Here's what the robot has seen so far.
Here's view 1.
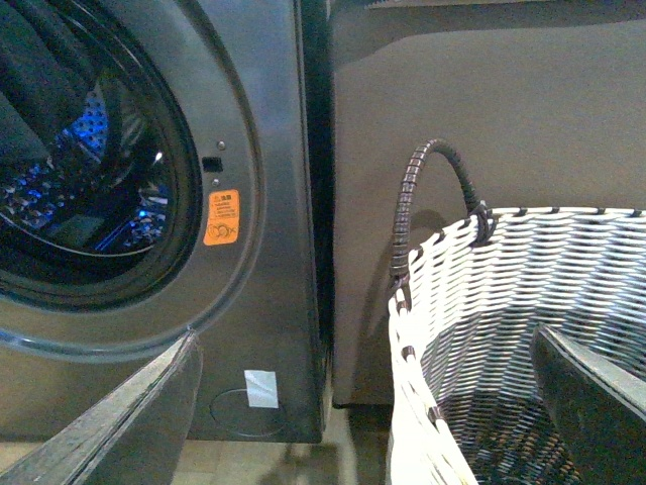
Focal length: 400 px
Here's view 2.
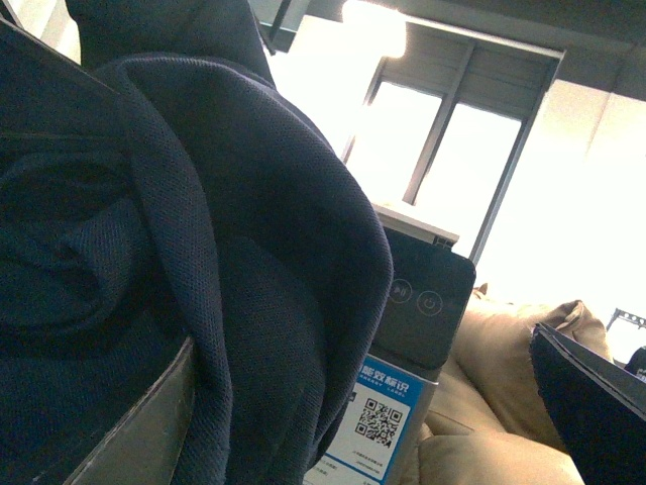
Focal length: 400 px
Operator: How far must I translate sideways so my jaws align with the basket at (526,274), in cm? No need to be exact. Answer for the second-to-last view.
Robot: 20 cm to the right
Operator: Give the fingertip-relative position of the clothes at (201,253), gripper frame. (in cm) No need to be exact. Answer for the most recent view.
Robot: 4 cm to the left, 2 cm up, 0 cm forward
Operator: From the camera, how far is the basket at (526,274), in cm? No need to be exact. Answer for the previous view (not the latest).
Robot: ~41 cm
